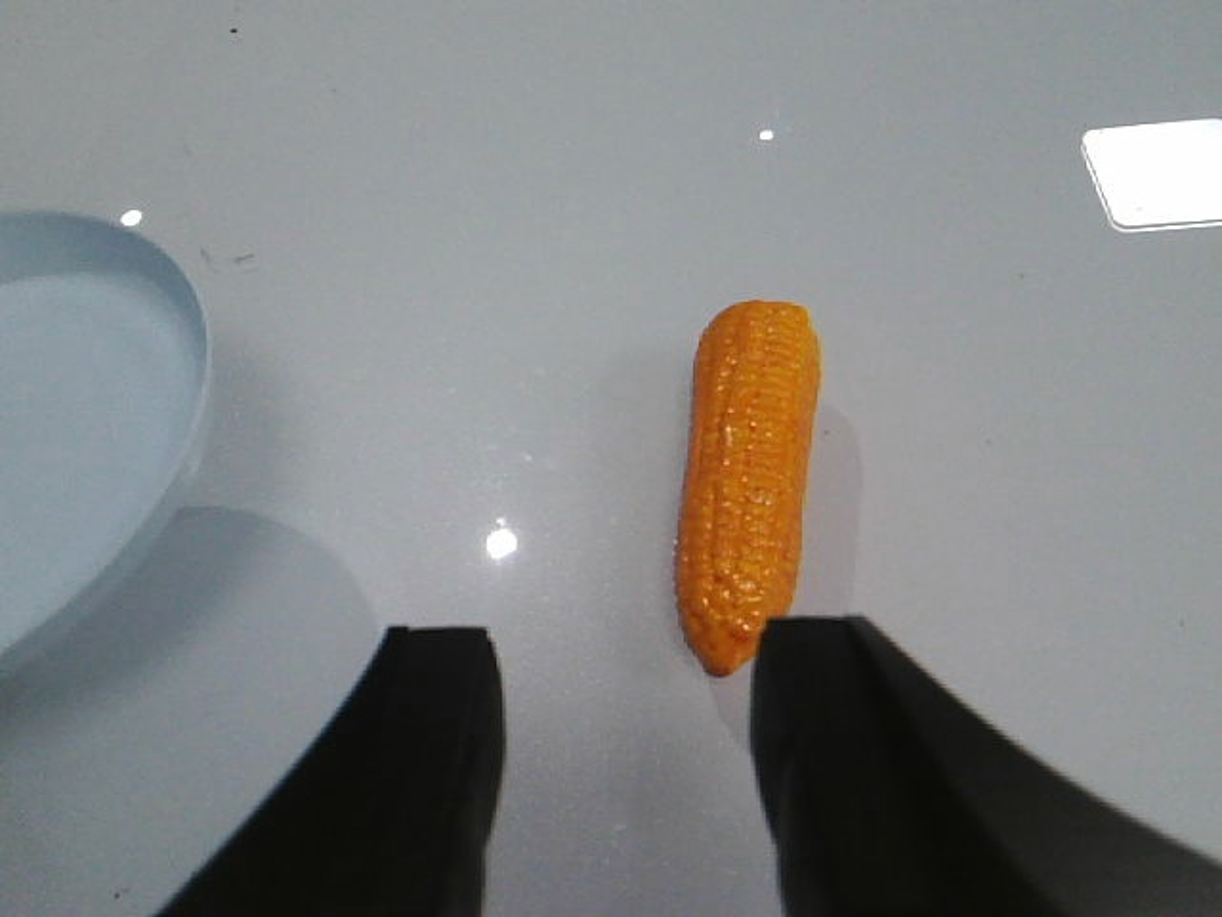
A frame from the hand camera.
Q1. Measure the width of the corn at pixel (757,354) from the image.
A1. 3.7 centimetres

